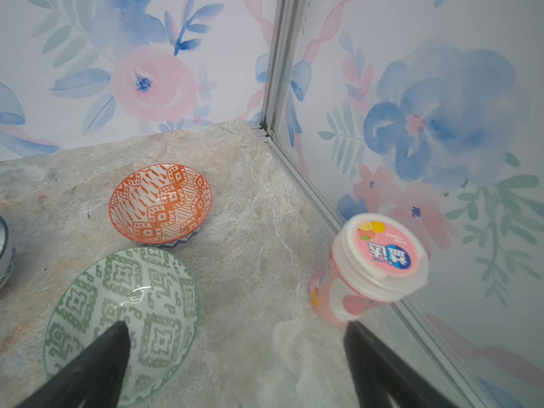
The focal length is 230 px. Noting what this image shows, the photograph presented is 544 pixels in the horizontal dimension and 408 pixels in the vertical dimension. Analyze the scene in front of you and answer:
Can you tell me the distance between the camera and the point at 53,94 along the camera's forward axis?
30.6cm

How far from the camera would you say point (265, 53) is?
0.443 m

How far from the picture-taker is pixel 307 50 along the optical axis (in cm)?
40.9

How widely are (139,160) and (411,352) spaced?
0.441 m

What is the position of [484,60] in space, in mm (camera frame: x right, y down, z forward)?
(185, -120, 236)

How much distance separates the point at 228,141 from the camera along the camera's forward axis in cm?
43.8

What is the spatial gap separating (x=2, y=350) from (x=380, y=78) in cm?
49.7

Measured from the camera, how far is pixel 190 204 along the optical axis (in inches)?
11.85

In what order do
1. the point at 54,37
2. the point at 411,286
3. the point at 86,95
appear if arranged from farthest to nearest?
the point at 86,95 > the point at 54,37 > the point at 411,286

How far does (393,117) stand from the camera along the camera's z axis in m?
0.315

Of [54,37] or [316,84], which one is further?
[316,84]

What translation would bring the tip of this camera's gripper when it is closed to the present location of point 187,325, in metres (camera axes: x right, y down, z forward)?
(-0.062, 0.052, 0.104)

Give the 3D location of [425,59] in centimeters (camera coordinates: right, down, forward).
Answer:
(15.9, -14.4, 27.2)

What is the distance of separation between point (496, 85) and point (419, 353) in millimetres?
248

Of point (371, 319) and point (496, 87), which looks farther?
point (371, 319)

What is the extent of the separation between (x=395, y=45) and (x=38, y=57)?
1.538 feet

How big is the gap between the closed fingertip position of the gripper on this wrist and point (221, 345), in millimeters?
158

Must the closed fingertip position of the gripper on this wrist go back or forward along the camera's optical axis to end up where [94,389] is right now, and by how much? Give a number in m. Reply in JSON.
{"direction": "back", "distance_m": 0.038}

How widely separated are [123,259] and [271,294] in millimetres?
162

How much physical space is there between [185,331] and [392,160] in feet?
1.032

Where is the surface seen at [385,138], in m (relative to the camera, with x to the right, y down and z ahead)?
(0.146, -0.082, 0.331)

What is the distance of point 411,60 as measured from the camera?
283 mm

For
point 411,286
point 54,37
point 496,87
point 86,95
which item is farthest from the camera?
point 86,95

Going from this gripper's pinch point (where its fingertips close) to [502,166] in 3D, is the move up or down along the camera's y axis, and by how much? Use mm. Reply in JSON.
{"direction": "up", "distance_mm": 83}

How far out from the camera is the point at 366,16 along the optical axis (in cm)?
31.3

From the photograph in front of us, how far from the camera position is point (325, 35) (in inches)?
14.58
